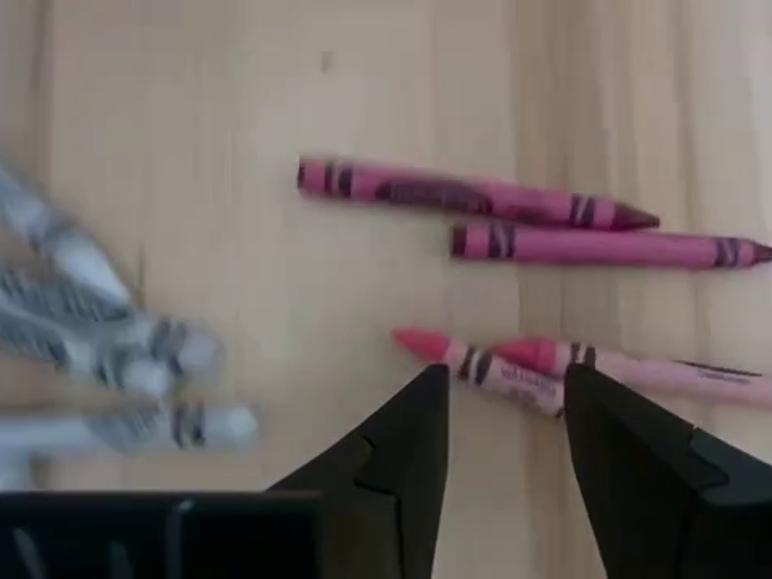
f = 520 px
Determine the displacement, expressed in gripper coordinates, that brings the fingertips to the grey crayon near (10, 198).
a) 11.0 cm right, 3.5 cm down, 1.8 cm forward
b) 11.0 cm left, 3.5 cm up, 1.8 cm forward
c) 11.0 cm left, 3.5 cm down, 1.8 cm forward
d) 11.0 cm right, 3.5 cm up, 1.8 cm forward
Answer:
b
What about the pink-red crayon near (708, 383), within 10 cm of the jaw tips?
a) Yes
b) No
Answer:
a
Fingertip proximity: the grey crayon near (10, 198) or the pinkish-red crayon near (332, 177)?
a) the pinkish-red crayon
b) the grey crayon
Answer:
a
